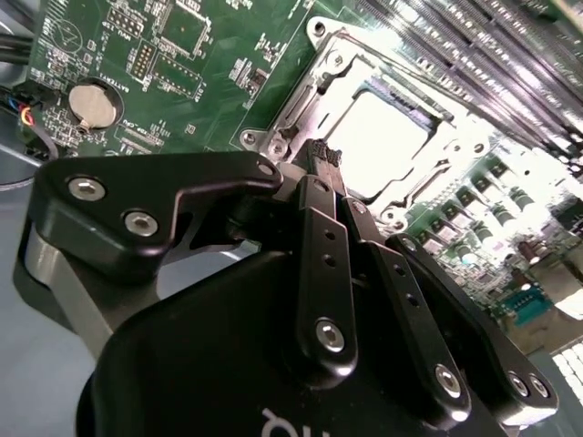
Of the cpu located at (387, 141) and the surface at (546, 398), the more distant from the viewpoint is the cpu located at (387, 141).
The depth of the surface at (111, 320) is 0.065 meters.
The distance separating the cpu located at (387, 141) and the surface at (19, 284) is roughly 0.143 meters.
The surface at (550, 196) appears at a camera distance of 0.188 meters.
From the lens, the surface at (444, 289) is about 0.110 meters away.
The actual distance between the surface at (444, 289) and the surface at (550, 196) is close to 0.123 meters.
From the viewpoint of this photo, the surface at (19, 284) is 0.082 meters away.
